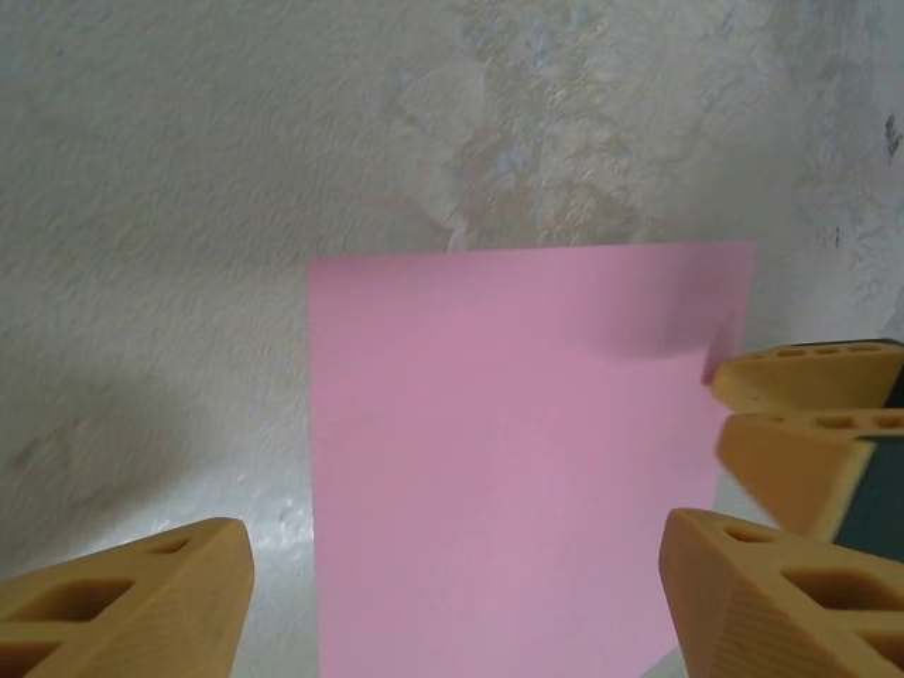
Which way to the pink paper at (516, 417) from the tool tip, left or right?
Right, as far as I can tell.
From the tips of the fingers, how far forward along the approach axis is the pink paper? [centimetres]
Roughly 6.4 cm.
